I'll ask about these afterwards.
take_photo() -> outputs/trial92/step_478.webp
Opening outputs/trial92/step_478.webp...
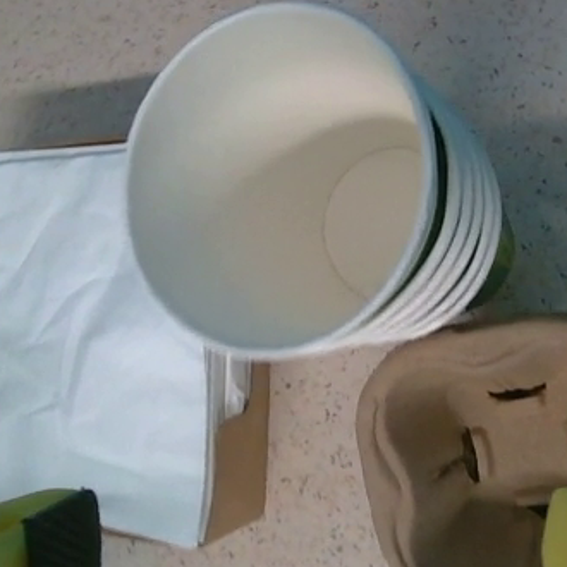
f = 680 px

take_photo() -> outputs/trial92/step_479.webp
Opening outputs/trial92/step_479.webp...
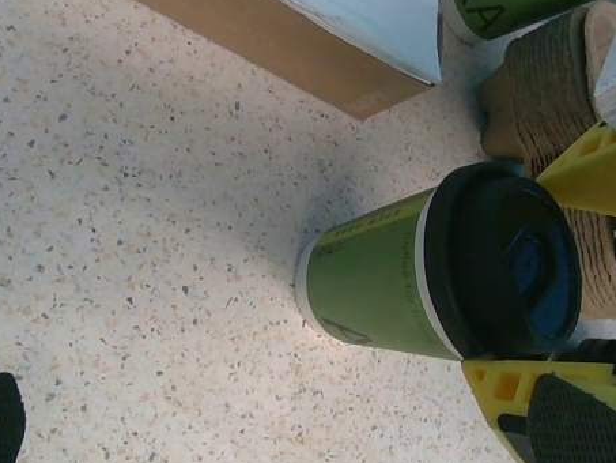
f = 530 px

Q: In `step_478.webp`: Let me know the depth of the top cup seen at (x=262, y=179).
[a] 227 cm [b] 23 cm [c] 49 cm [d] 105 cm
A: [b]
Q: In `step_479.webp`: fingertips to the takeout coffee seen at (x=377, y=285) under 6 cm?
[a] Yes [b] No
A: [b]
